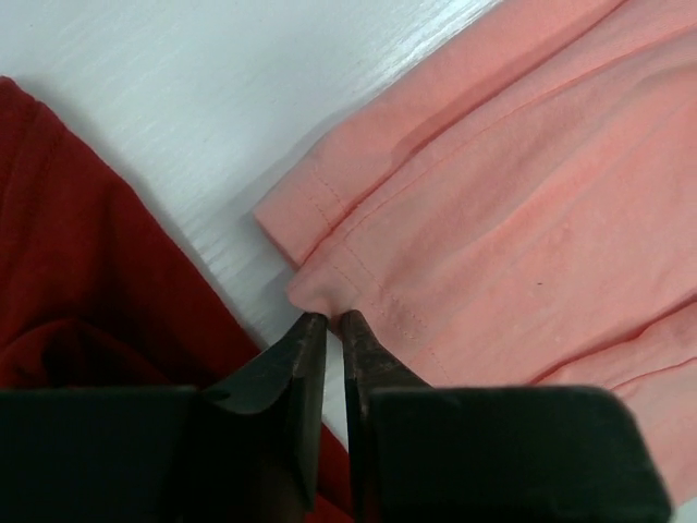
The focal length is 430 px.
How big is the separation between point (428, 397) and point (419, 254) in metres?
0.116

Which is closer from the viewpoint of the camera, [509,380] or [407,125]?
[407,125]

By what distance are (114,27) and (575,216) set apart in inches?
6.64

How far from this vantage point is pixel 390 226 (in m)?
0.141

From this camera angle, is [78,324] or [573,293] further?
[573,293]

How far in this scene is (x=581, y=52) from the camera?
0.446 ft

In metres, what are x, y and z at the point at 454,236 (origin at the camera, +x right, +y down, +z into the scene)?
(0.036, -0.011, 0.148)

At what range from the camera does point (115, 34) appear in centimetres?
13.0

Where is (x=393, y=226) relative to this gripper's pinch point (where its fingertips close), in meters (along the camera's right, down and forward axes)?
(0.020, -0.030, -0.008)

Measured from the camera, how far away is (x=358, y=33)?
0.453 ft

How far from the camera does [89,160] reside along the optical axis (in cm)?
12.8

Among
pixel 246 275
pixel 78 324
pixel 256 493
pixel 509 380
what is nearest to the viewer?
pixel 256 493

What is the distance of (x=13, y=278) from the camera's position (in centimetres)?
13.2

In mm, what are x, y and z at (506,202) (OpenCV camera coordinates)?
(53, -22, 146)

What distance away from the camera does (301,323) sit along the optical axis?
126 millimetres

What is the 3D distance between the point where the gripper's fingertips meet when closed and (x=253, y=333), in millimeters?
33

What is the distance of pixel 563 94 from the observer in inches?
5.38

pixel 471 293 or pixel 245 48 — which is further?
pixel 471 293

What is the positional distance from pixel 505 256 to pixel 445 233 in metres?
0.028

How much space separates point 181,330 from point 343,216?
0.225 ft

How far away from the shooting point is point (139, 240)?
13.7cm

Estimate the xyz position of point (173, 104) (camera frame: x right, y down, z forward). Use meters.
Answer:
(-0.057, -0.053, 0.137)

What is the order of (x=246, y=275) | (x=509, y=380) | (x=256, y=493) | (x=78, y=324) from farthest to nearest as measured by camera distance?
(x=509, y=380), (x=246, y=275), (x=78, y=324), (x=256, y=493)

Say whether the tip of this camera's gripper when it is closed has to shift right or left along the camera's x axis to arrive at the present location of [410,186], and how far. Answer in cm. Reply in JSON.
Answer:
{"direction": "right", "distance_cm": 2.5}

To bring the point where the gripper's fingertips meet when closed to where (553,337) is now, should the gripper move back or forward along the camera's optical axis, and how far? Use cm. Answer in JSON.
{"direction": "forward", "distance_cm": 2.2}

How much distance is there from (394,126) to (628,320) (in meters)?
0.126

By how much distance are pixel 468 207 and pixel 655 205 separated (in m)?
0.078
